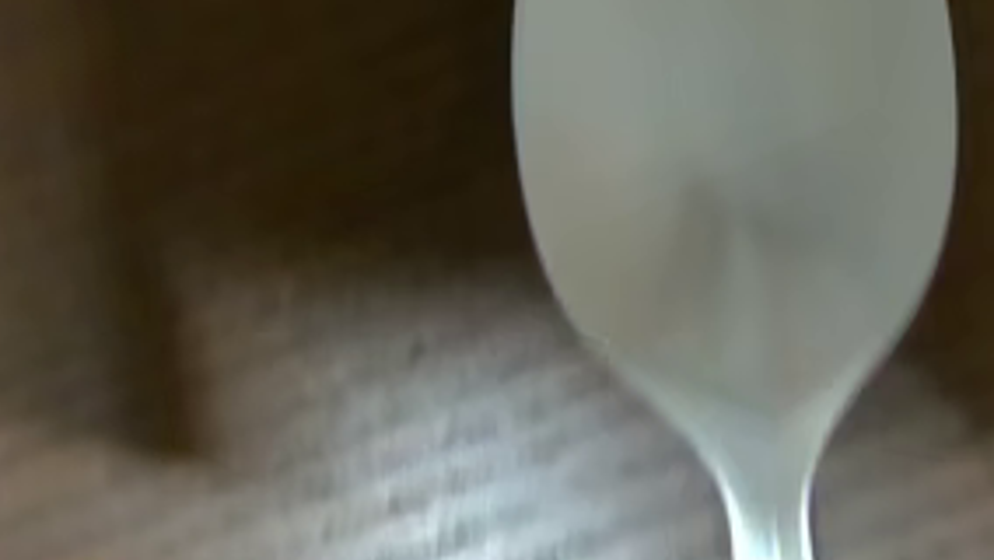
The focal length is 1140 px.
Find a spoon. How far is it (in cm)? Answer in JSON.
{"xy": [736, 103], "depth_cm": 10.5}
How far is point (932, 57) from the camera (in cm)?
10.4
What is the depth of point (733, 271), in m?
0.11
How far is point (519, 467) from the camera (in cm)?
11.4
